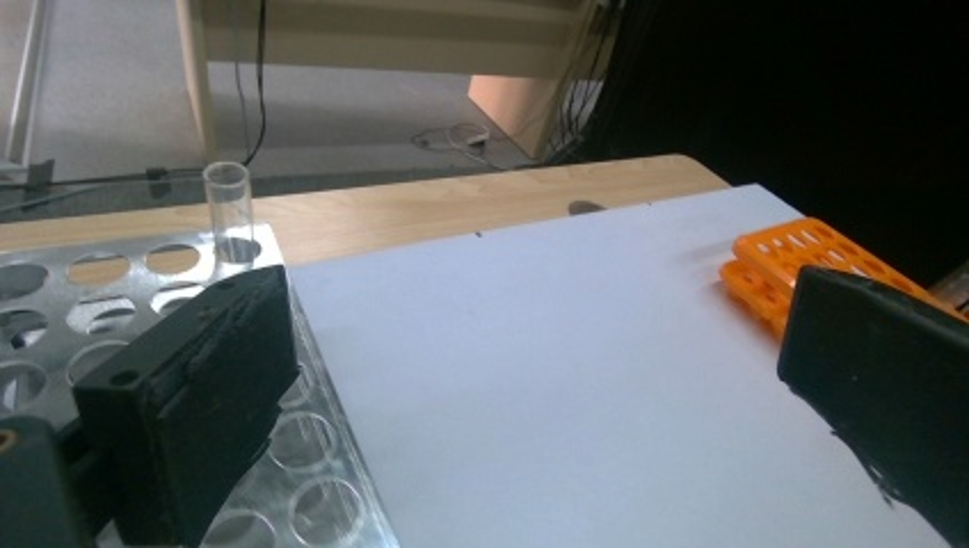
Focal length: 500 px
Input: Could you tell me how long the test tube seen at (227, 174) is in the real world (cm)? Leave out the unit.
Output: 4
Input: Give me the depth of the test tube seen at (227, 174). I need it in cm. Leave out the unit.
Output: 18
